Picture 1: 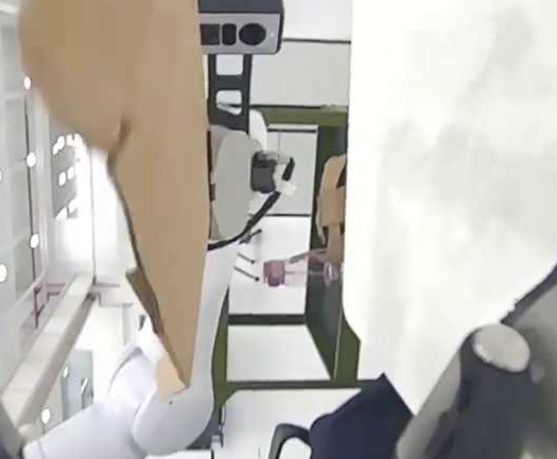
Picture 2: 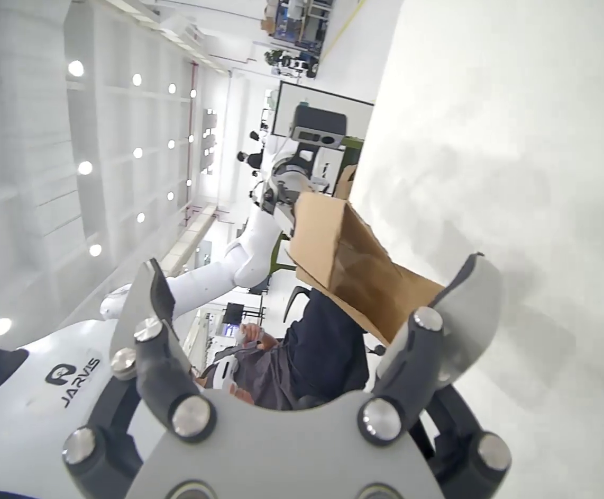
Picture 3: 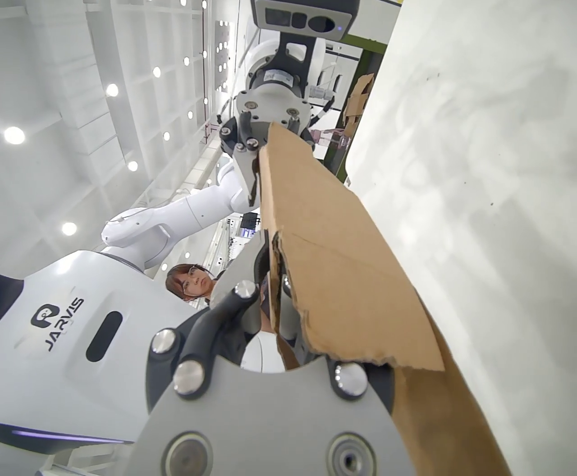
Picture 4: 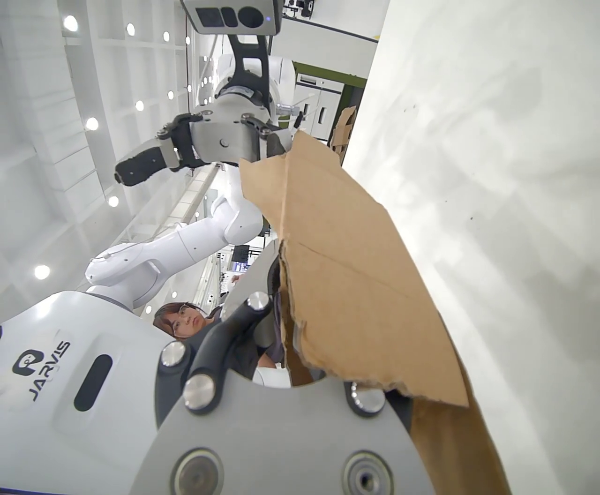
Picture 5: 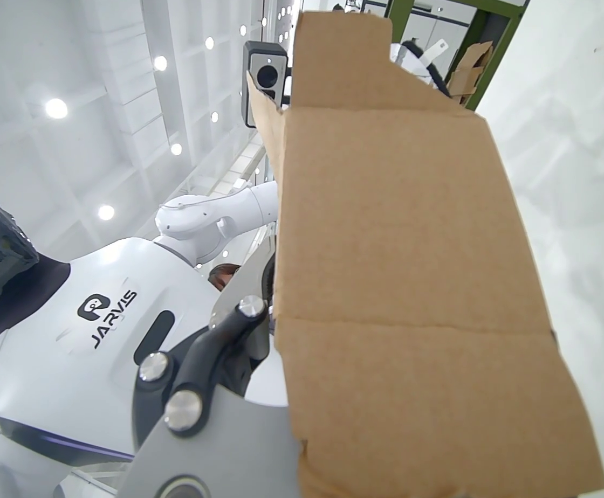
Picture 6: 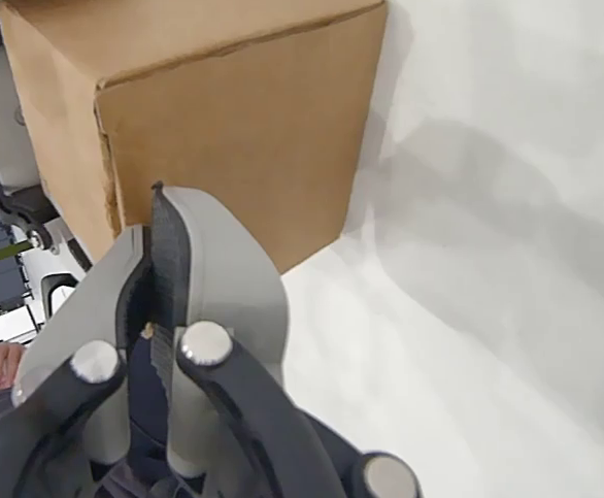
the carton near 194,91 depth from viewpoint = 10.4 centimetres
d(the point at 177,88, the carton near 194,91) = 0.4 centimetres
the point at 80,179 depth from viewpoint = 12.1 centimetres
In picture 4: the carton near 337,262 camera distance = 7.9 centimetres
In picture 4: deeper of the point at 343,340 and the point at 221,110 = the point at 221,110
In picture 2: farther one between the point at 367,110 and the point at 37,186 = the point at 37,186
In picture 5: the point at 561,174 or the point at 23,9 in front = the point at 561,174
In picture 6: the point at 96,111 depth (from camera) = 9.4 centimetres
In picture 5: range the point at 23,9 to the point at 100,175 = 231.3 centimetres
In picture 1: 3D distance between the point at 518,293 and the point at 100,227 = 714.6 centimetres
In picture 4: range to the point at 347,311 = 6.7 centimetres
